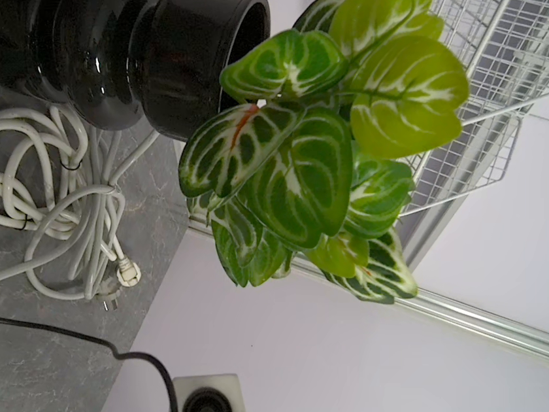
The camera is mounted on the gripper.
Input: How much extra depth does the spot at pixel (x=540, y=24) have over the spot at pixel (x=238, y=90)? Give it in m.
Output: 0.219 m
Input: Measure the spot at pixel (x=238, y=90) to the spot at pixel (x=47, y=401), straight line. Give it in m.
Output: 0.472 m
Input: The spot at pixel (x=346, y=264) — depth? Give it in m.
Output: 0.237 m
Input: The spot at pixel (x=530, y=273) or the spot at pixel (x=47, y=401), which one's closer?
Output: the spot at pixel (x=47, y=401)
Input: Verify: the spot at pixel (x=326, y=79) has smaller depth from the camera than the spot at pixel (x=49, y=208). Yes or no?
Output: yes
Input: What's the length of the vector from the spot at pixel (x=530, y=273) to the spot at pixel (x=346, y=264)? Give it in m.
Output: 0.570 m
